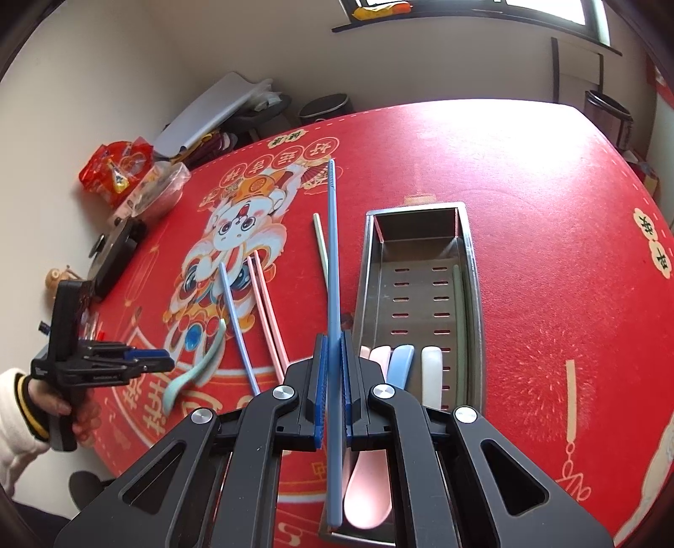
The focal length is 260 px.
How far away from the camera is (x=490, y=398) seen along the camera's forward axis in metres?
0.158

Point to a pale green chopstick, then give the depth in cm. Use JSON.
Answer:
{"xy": [458, 295], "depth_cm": 21.0}

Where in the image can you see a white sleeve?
[7,415]

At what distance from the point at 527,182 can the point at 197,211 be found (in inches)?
23.13

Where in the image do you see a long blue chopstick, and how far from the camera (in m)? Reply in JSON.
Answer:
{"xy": [332, 252], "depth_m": 0.159}

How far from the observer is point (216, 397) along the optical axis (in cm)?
24.3

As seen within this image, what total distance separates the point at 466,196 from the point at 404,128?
0.209 meters

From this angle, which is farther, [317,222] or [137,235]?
[137,235]

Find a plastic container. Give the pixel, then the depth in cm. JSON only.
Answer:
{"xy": [155, 189], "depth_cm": 54.2}

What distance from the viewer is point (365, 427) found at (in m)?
0.067

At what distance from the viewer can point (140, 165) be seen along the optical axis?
64.4 centimetres

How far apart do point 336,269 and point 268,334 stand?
13.6 cm

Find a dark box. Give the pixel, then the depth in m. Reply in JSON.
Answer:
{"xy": [115, 257], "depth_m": 0.492}

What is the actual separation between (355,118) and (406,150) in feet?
0.650

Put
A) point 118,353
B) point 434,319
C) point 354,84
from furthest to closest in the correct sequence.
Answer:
point 354,84 → point 118,353 → point 434,319

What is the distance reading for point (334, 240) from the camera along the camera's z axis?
0.163 meters

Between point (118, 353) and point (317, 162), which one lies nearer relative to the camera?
point (118, 353)

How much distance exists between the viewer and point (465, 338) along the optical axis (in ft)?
0.622

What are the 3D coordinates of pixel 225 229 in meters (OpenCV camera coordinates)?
(-0.179, -0.085, 0.404)

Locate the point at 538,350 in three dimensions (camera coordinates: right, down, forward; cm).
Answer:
(16.9, 5.8, 15.9)

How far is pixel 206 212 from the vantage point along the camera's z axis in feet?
1.544

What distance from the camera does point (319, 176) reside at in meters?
0.386
